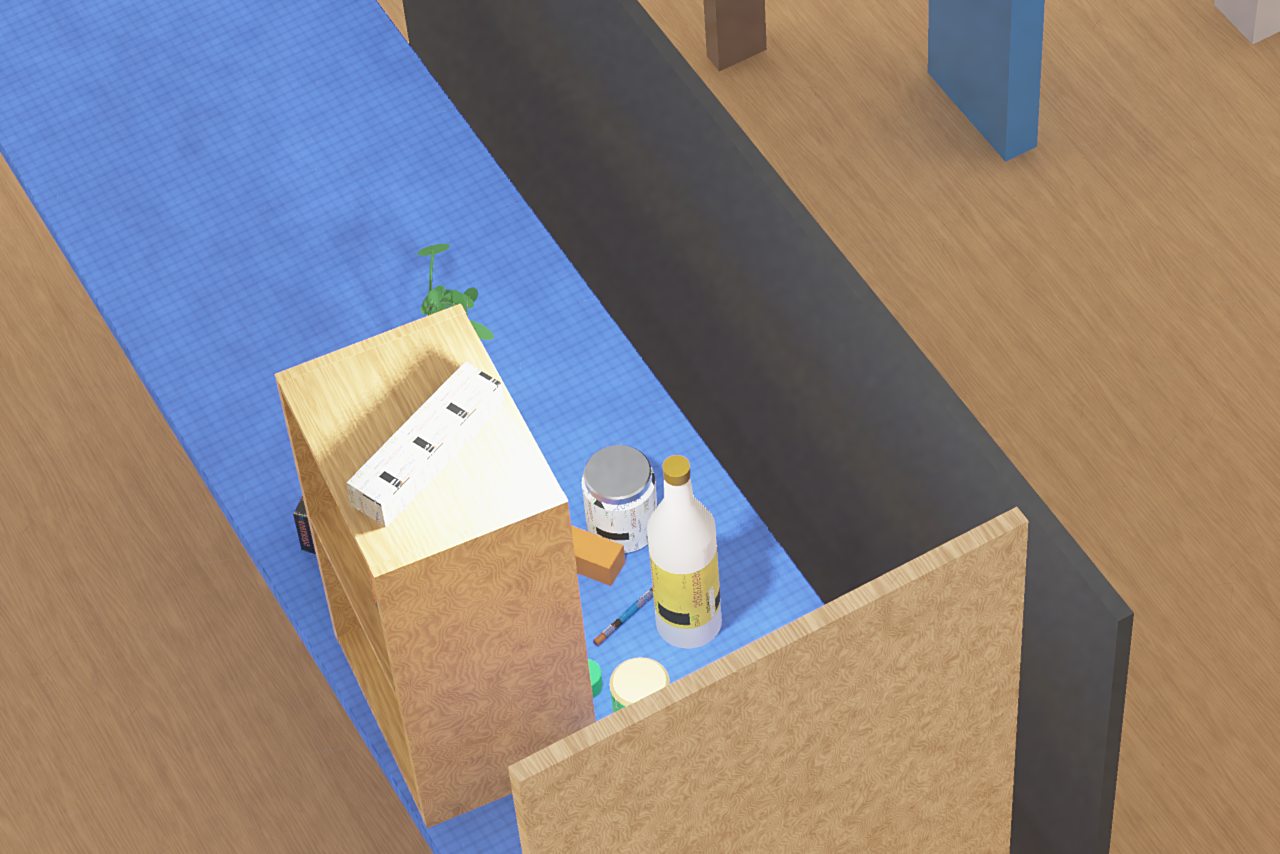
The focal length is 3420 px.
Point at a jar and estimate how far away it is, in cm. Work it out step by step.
Position in the image: (619, 495)
Opposite edges: (615, 445), (624, 552)
Size in the image = √((624 - 615)² + (552 - 445)²) = 107 px
True size ≈ 12.9 cm
Depth = focal length × true size / size in the image = 3420 × 12.9 / 107 = 412.3 cm
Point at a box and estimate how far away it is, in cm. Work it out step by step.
Position in the image: (425, 444)
Opposite edges: (361, 510), (490, 376)
Size in the image = √((490 - 361)² + (510 - 376)²) = 186 px
True size ≈ 19.6 cm
Depth = focal length × true size / size in the image = 3420 × 19.6 / 186 = 360.4 cm
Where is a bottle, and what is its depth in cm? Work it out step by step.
Position in the image: (684, 562)
Opposite edges: (649, 553), (716, 549)
Size in the image = √((716 - 649)² + (553 - 549)²) = 67 px
True size ≈ 7.5 cm
Depth = focal length × true size / size in the image = 3420 × 7.5 / 67 = 382.8 cm
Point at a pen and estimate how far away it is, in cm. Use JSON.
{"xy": [623, 617], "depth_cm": 394.4}
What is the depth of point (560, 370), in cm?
417.9
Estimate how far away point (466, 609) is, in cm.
351.7
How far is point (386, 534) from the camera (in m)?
3.44
